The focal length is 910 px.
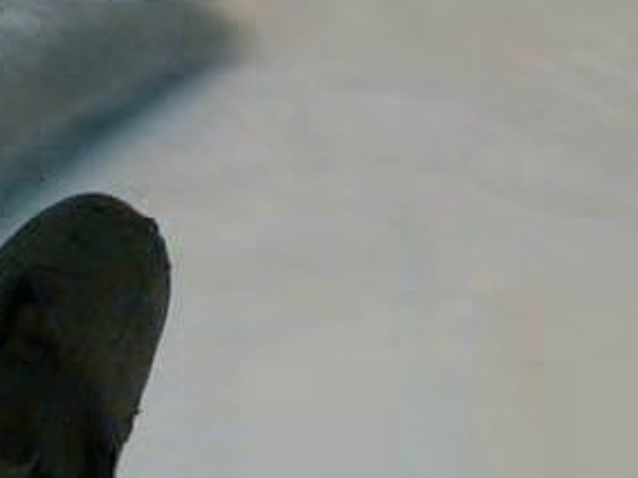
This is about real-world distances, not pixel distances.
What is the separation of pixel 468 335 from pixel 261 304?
8.2cm

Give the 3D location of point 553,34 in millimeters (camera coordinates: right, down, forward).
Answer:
(133, -116, 500)

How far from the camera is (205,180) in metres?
0.432

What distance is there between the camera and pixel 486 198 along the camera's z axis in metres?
0.400

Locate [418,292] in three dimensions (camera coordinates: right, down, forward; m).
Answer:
(0.040, 0.021, 0.359)

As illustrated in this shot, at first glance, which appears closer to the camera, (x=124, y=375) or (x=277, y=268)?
(x=124, y=375)

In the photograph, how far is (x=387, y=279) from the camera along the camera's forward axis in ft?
1.203

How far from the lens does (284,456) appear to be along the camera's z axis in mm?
310

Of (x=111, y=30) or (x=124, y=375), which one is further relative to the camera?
(x=111, y=30)

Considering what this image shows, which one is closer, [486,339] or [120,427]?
[120,427]

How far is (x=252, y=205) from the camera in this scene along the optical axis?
0.413 m

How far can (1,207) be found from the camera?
390 mm

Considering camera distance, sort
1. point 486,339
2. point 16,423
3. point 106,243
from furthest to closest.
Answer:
point 486,339 > point 106,243 > point 16,423

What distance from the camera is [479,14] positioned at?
1.726 ft

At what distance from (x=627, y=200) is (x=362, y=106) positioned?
14.6 cm

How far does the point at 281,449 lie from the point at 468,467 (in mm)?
62

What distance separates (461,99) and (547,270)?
0.132 metres

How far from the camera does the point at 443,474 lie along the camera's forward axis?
29.8cm

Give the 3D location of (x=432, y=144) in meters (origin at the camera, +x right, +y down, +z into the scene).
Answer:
(0.055, -0.046, 0.435)

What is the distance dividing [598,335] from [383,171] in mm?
134

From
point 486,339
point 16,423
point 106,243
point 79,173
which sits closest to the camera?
point 16,423

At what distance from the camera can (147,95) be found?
45.0 centimetres
